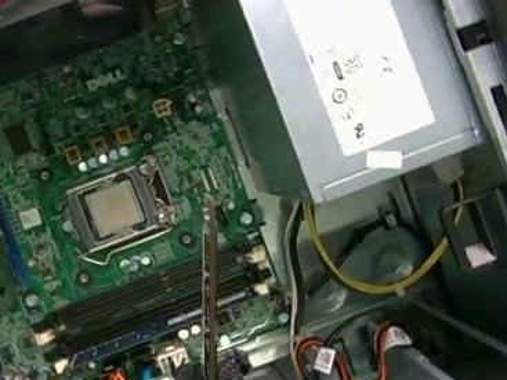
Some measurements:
| the CPU socket located at <123, 207> breadth | 66 mm |
